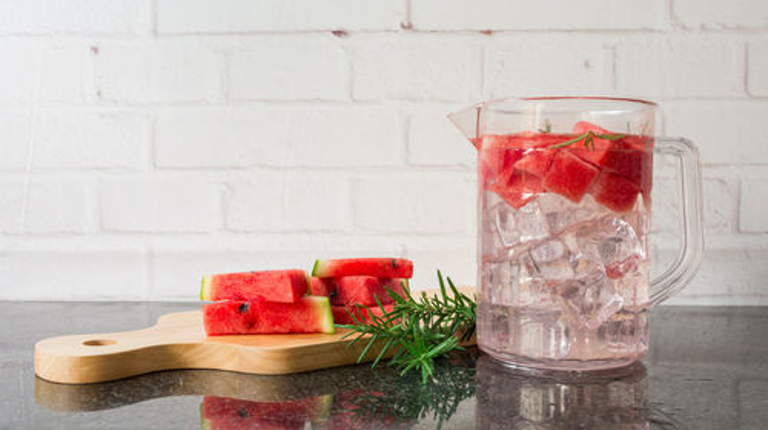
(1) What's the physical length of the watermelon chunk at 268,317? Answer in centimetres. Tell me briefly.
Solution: Around 10.1 cm long.
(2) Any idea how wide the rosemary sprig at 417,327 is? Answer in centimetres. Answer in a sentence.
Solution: I'd put it at 7.2 cm.
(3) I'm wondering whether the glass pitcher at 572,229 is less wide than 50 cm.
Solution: Yep.
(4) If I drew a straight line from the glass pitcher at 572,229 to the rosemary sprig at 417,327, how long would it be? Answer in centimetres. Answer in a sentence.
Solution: That's roughly 14.3 cm.
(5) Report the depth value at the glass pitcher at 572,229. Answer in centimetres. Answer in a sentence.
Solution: The depth is 81.5 cm.
